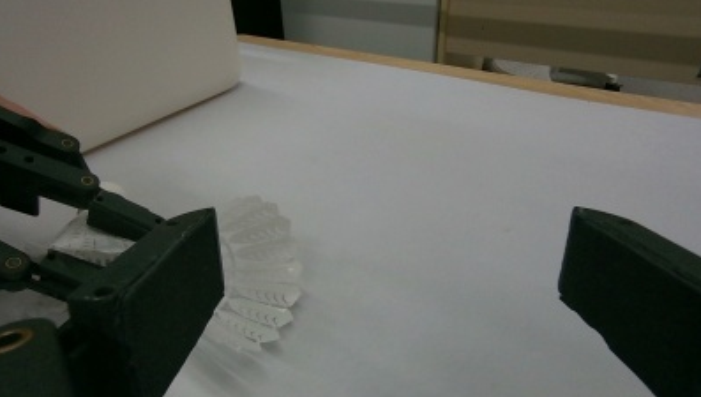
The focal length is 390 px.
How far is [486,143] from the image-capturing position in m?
0.306

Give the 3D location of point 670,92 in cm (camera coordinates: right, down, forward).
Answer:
(102.7, -34.1, 120.4)

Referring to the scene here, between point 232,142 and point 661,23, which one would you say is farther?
point 661,23

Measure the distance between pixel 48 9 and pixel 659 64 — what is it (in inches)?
57.36

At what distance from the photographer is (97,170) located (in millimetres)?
304

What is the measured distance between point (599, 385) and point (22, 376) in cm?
17.9

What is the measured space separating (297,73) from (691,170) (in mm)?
384

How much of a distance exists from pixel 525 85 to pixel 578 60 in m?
1.057

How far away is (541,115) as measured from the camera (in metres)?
0.340

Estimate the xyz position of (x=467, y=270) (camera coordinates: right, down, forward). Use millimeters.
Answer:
(61, 38, 200)

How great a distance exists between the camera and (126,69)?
1.058 ft

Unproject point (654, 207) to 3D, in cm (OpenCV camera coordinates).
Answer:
(18.7, 0.5, 23.1)

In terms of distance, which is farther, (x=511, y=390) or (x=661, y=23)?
(x=661, y=23)

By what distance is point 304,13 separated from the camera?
1713 millimetres

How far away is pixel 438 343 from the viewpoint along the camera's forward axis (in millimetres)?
168

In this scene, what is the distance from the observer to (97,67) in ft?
1.000

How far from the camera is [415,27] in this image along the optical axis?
1.456 metres

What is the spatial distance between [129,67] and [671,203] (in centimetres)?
41.2

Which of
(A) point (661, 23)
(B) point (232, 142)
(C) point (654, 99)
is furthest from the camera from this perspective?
(A) point (661, 23)

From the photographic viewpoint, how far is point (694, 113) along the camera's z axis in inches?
14.73

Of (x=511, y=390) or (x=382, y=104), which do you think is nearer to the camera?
(x=511, y=390)

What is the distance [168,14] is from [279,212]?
221 mm

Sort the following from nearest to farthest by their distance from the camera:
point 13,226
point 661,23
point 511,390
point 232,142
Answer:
point 511,390 → point 13,226 → point 232,142 → point 661,23
